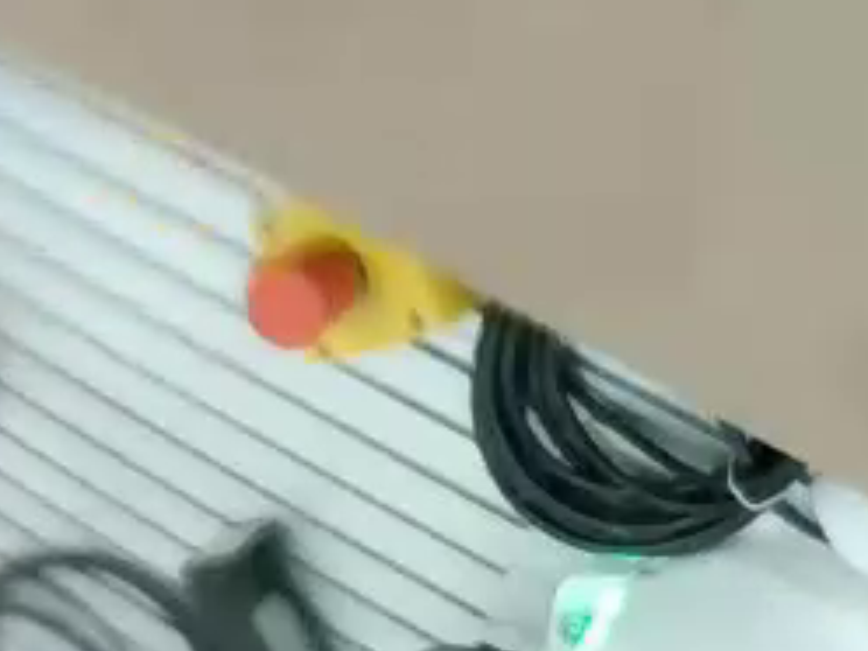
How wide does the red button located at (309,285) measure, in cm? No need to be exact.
5 cm
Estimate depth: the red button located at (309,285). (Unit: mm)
467 mm
